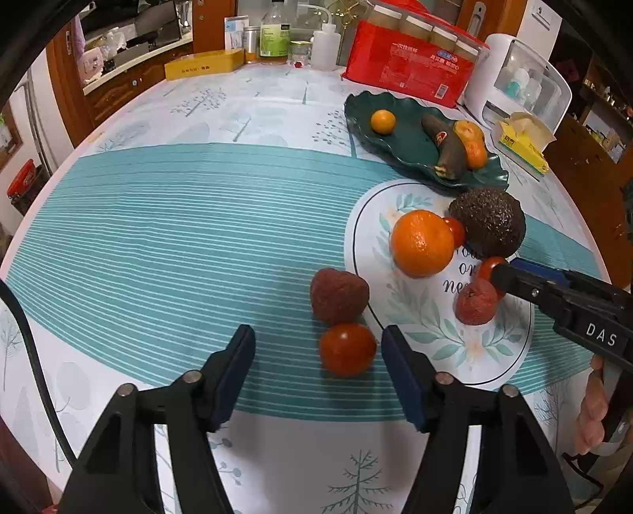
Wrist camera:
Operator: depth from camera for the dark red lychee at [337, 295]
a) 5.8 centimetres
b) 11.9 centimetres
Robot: b) 11.9 centimetres
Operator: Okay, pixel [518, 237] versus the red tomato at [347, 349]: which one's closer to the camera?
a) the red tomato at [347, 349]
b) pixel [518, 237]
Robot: a) the red tomato at [347, 349]
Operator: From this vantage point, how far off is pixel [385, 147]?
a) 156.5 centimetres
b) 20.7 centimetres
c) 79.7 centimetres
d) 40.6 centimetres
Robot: b) 20.7 centimetres
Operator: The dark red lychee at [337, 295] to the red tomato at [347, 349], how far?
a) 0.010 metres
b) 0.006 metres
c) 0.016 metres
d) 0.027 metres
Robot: d) 0.027 metres
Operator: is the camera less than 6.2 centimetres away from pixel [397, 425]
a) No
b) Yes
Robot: a) No
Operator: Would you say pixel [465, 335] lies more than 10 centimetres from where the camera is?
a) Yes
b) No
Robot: a) Yes
